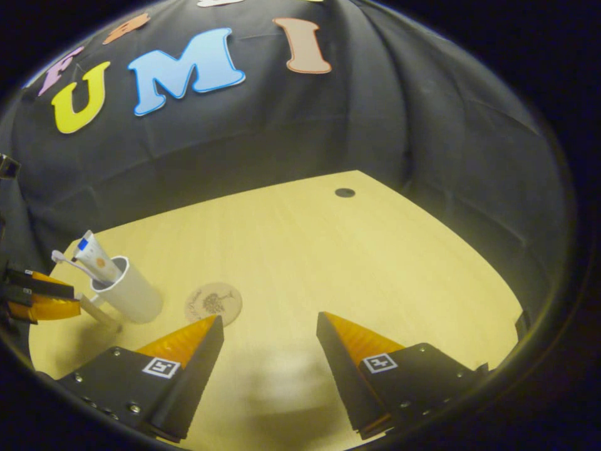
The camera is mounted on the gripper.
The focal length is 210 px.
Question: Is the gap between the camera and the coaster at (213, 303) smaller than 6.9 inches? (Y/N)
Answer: N

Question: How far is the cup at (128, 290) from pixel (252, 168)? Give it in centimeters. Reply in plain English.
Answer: The actual distance between the cup at (128, 290) and pixel (252, 168) is close to 48 centimeters.

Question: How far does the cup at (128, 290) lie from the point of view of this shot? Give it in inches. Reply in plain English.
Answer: From the viewpoint of this photo, the cup at (128, 290) is 7 inches away.

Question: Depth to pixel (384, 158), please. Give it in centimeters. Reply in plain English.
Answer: The depth of pixel (384, 158) is 60 centimeters.

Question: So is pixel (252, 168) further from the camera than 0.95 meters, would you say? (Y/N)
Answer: N

